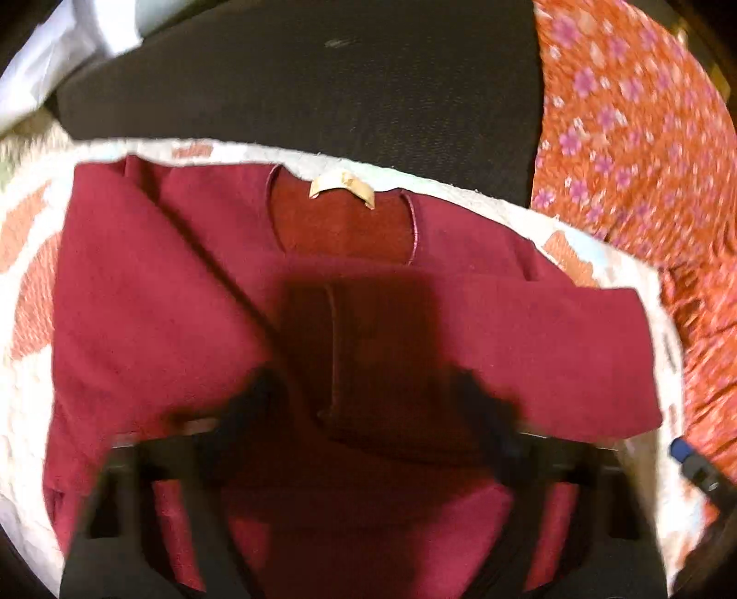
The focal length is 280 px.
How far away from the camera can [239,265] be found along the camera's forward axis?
0.117m

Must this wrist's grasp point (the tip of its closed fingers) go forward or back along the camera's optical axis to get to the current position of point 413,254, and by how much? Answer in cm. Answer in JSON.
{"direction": "forward", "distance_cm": 3.6}

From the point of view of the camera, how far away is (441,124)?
21.3 centimetres

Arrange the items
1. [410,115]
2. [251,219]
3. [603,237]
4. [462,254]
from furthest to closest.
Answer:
[603,237], [410,115], [462,254], [251,219]

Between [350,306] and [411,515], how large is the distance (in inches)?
3.69

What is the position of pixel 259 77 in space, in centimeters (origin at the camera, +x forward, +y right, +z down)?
(17.3, -9.0, -19.2)

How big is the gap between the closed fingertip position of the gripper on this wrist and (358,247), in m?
0.071

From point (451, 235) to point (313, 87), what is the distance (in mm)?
169

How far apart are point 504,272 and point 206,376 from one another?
189mm

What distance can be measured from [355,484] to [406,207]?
0.172 m

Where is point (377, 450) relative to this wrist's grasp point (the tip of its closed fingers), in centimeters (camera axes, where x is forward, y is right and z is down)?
(-3.3, 0.5, 2.1)

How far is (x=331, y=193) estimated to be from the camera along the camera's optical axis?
170mm

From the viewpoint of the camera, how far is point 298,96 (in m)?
0.190

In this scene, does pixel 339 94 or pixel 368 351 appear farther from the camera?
pixel 339 94

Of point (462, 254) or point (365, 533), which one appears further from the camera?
point (462, 254)

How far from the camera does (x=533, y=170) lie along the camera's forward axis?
24.5 cm

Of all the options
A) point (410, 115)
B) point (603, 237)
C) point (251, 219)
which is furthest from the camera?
point (603, 237)

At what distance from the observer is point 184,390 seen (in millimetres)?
82

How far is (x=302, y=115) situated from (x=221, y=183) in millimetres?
111

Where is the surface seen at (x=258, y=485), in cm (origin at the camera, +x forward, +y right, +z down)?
(8.2, -3.8, 6.5)

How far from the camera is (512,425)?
0.224 feet

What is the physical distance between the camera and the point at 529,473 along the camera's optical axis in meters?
0.052

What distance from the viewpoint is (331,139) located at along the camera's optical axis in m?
0.224

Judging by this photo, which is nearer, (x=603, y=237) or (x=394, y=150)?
(x=394, y=150)

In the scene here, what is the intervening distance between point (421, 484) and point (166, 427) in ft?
0.326

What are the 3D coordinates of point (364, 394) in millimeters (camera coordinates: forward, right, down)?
(104, 0, 34)

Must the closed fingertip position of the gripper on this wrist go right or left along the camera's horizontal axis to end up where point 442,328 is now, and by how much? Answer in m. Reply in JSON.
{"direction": "right", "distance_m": 0.035}
